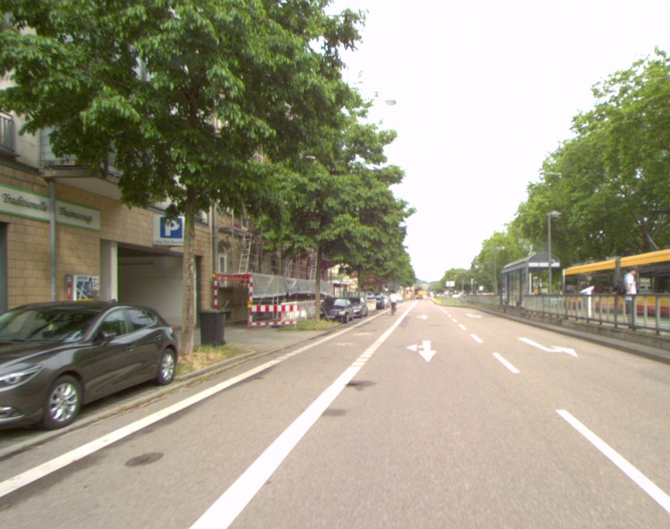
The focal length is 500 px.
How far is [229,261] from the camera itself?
24.8 metres

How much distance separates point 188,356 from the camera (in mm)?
11457

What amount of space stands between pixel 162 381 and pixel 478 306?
41537 mm

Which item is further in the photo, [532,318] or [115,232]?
[532,318]

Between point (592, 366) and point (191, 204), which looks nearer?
point (592, 366)

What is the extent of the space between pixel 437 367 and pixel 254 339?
9.05 meters

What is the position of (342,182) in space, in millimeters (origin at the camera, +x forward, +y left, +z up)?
(21474, -522, 3382)

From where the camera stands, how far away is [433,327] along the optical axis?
2420 cm

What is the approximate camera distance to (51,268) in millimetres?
13392

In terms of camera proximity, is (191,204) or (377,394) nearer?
(377,394)

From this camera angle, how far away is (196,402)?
8.39m

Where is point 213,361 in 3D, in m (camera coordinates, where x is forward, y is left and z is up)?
(12.07, 2.67, -2.28)

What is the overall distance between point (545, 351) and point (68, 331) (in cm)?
1075

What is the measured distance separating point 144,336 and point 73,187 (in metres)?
6.69

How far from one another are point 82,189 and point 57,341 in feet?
22.6

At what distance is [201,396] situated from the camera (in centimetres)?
875

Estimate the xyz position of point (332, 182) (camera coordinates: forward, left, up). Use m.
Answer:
(21.28, -0.11, 3.34)

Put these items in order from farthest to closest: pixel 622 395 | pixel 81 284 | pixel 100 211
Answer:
pixel 100 211, pixel 81 284, pixel 622 395

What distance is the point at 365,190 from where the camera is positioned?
22928 millimetres

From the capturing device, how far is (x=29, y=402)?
5961 millimetres

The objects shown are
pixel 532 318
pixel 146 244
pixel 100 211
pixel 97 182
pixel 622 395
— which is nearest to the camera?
pixel 622 395

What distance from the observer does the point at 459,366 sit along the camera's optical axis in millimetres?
10779

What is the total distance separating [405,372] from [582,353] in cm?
522
